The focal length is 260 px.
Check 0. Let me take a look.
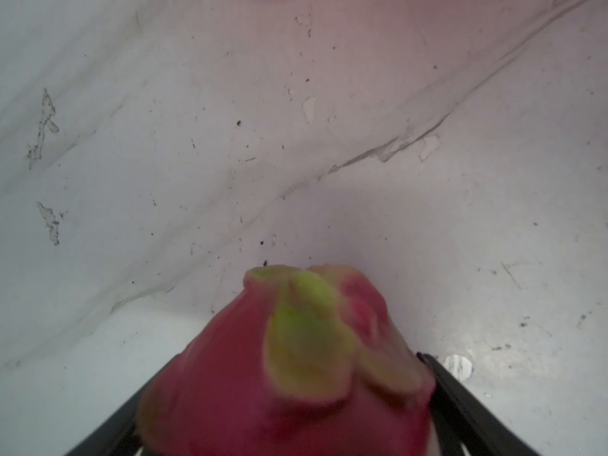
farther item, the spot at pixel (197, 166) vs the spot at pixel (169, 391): the spot at pixel (197, 166)
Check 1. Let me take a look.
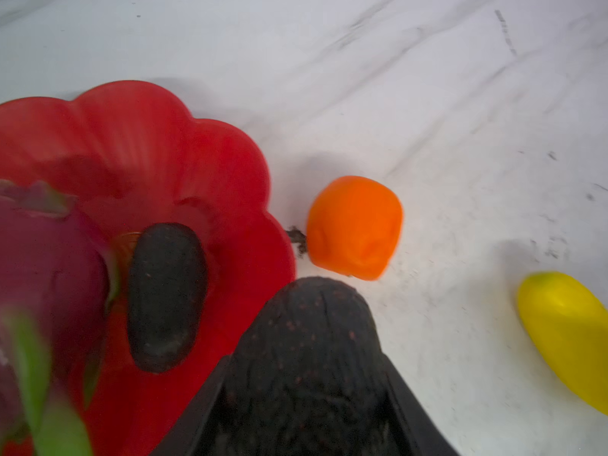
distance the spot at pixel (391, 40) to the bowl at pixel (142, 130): 28.9 centimetres
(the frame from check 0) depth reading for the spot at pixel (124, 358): 16.0 centimetres
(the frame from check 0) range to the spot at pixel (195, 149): 13.7 centimetres
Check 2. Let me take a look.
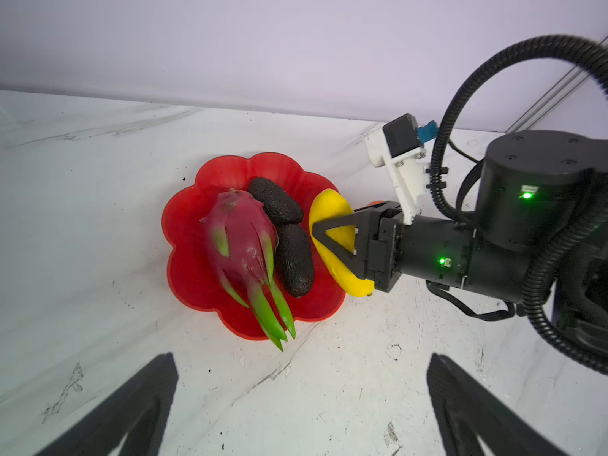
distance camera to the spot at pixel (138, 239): 34.2 centimetres
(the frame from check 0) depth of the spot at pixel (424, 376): 8.0 centimetres
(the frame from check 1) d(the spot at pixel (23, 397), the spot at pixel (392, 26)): 43.0 centimetres
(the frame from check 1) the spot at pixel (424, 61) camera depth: 29.9 centimetres
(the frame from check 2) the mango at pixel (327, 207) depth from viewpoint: 29.6 centimetres
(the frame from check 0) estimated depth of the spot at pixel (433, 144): 11.0 centimetres
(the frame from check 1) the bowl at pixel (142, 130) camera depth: 20.5 centimetres
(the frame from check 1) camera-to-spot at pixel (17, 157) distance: 18.8 centimetres
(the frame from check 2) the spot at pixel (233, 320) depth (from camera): 28.4 centimetres
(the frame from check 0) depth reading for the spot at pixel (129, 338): 15.8 centimetres
